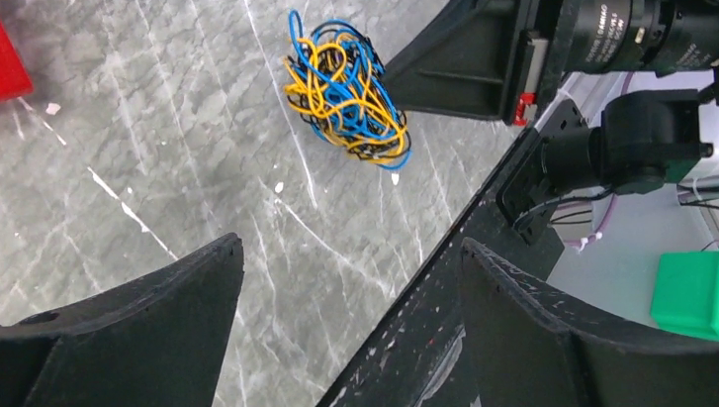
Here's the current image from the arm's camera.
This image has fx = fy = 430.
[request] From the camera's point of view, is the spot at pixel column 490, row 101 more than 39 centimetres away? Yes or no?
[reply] No
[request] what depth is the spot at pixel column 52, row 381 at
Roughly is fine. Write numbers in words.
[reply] Six centimetres
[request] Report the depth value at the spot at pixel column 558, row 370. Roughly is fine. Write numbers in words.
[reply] Seven centimetres
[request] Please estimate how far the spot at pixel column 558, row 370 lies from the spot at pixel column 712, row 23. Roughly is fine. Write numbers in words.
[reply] Twenty-five centimetres
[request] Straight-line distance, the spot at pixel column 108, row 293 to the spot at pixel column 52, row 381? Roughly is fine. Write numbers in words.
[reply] Four centimetres
